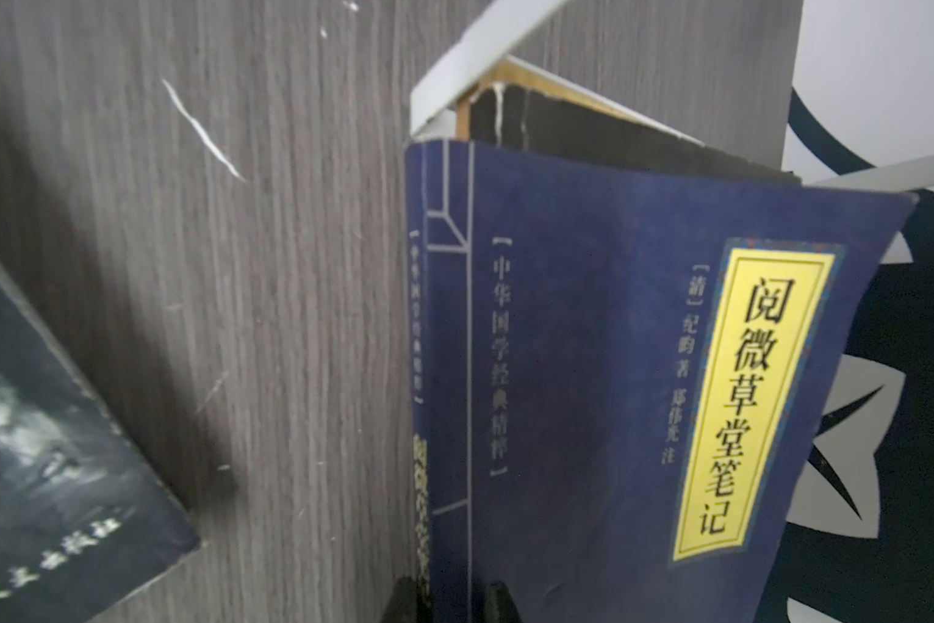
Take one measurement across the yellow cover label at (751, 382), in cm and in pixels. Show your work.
Actual size ≈ 9.3 cm
Endpoints: (712, 550), (783, 250)
Size in the image = √((783 - 712)² + (550 - 250)²) = 308 px
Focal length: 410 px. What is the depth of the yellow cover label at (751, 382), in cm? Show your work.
Depth = focal length · actual size / size in the image = 410 · 9.3 / 308 = 12.4 cm
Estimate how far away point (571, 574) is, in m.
0.11
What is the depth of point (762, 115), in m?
0.25
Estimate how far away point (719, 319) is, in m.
0.12
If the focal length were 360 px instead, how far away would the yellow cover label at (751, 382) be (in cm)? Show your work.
Depth = focal length · actual size / size in the image = 360 · 9.3 / 308 = 10.9 cm
